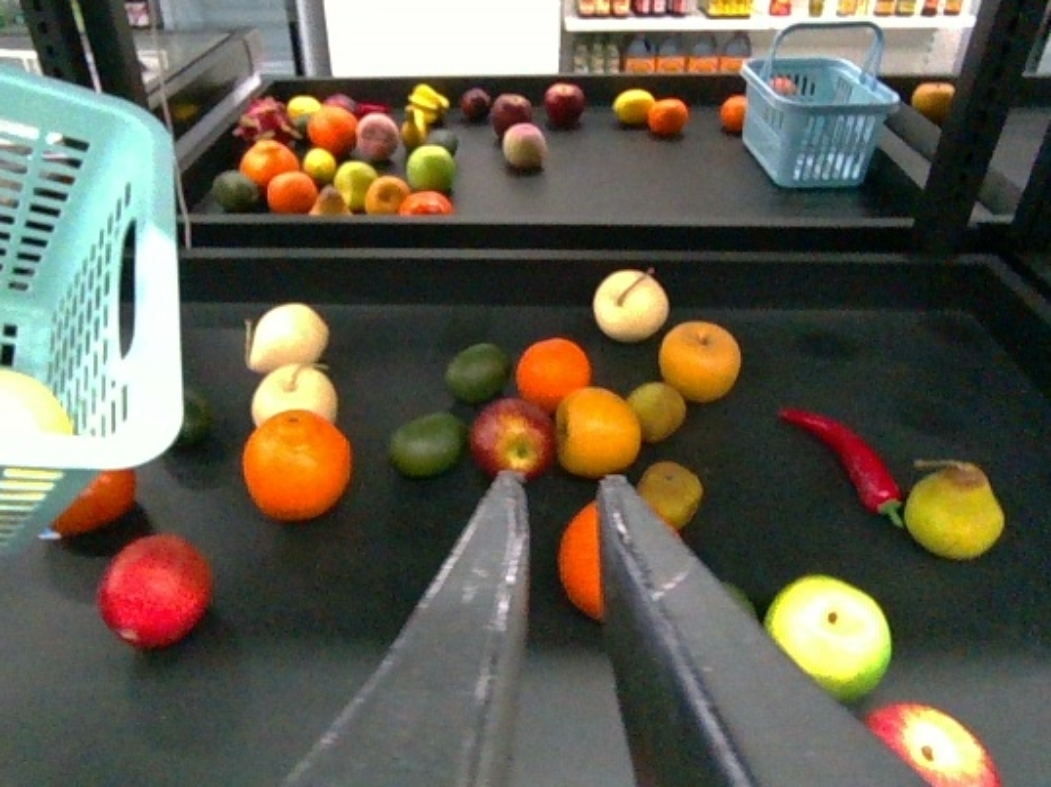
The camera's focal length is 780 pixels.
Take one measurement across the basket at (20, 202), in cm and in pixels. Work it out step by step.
True size ~ 29.6 cm
Opposite edges: (25, 73), (25, 545)
Size in pixels = 545 - 73 = 472 px
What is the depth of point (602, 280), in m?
0.992
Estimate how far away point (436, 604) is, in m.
0.074
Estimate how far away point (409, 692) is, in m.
0.063
